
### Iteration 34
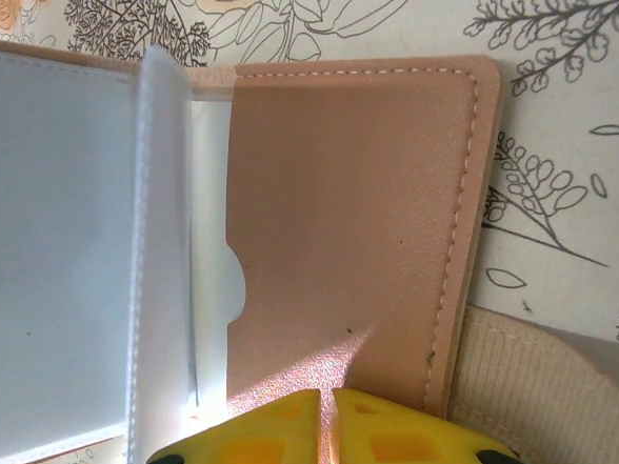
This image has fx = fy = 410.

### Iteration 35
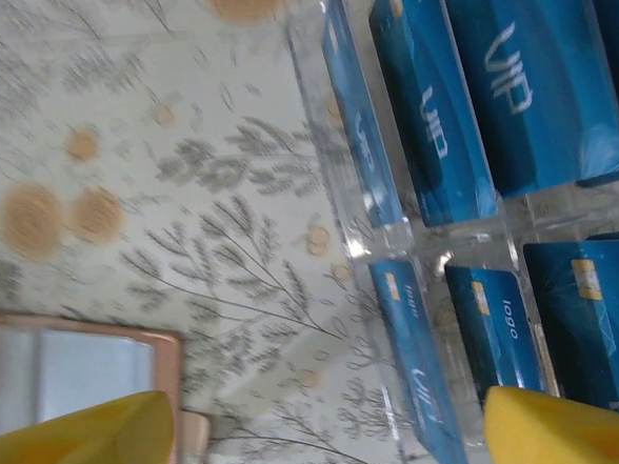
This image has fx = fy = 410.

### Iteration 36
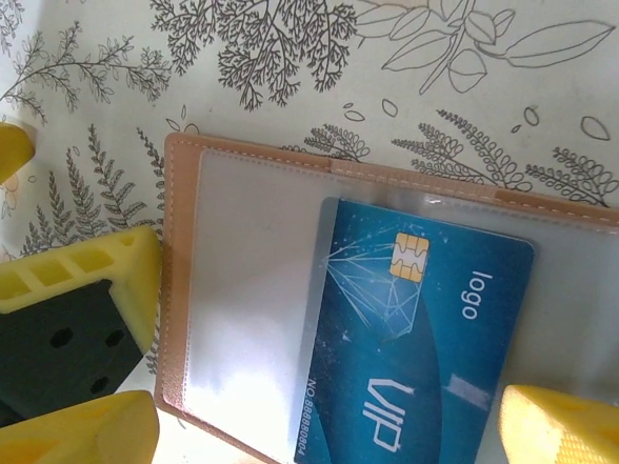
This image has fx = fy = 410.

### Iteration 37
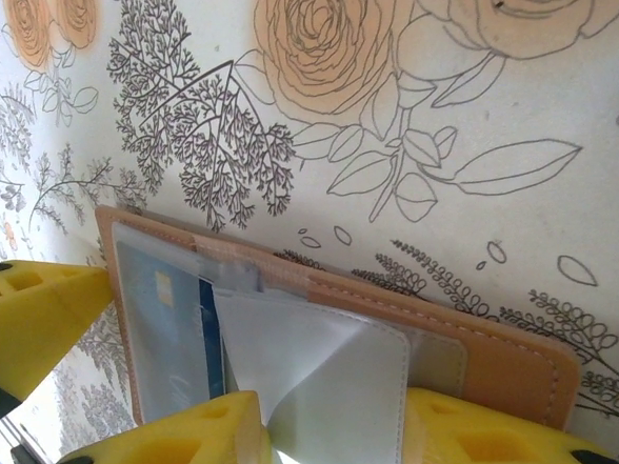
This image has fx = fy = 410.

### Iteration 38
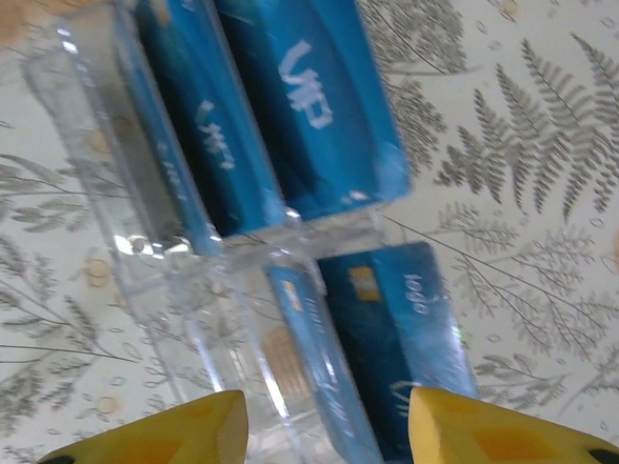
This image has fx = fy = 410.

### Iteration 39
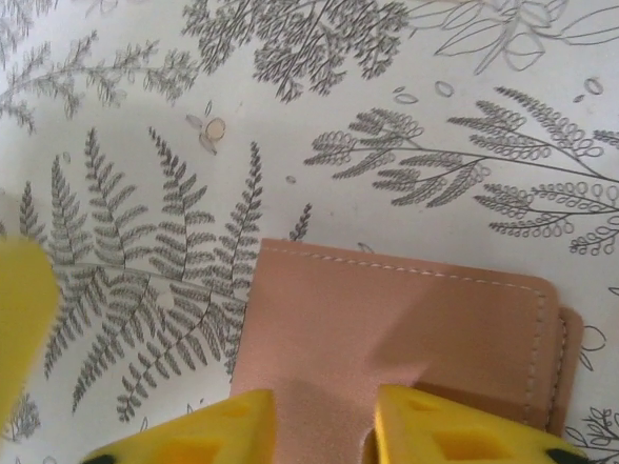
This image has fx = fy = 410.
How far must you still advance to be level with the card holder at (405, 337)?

1.0 cm

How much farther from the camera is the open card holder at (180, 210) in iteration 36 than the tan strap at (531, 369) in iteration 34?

7.7 cm

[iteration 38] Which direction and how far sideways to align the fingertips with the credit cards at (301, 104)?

0.7 cm to the left

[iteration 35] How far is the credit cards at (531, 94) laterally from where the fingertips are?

5.2 cm to the right

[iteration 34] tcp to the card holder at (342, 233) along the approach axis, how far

0.9 cm

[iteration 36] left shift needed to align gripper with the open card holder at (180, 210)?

yes

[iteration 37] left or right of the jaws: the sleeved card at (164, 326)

left

